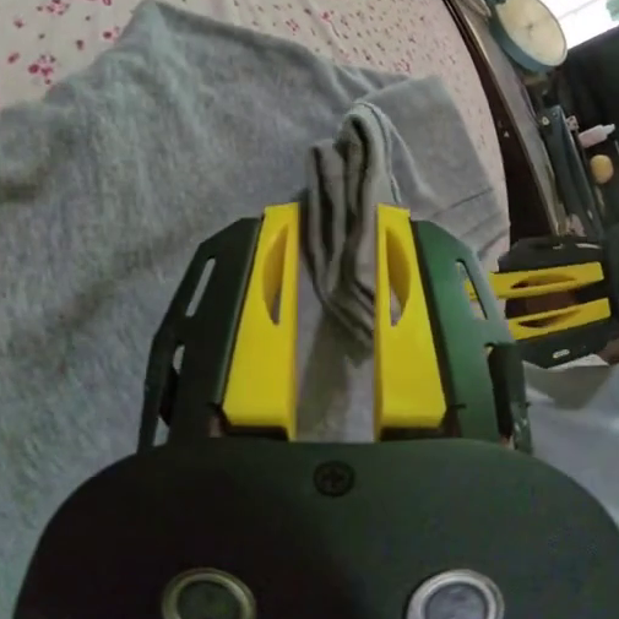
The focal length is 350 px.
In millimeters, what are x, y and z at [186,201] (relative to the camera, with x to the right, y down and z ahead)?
(-83, -68, 214)

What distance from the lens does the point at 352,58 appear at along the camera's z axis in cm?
38.4

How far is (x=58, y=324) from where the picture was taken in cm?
15.9

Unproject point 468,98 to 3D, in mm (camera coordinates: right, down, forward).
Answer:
(386, -489, 661)

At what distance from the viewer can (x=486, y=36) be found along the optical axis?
871mm

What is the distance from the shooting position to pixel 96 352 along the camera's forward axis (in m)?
0.177

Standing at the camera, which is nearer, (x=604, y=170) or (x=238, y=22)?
(x=238, y=22)

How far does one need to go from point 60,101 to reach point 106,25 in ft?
0.412

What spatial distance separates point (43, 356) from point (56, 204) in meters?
0.079

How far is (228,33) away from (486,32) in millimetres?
1275

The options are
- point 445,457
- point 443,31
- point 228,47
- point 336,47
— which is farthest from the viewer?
point 443,31

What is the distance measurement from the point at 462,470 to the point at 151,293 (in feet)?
0.635

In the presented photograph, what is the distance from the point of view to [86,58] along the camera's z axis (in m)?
0.183

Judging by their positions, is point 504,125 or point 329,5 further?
point 504,125

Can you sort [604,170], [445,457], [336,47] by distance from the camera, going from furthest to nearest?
1. [604,170]
2. [336,47]
3. [445,457]

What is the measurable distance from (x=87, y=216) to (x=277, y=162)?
160mm

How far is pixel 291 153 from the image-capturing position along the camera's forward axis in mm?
275

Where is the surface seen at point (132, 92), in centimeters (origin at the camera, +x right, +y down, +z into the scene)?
(-11.3, -12.4, 16.7)

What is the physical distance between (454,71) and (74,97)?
82.1 centimetres

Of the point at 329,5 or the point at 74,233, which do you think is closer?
the point at 74,233

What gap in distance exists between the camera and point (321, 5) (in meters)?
0.358

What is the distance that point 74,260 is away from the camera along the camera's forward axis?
0.161 metres

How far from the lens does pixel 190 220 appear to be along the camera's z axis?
0.714ft
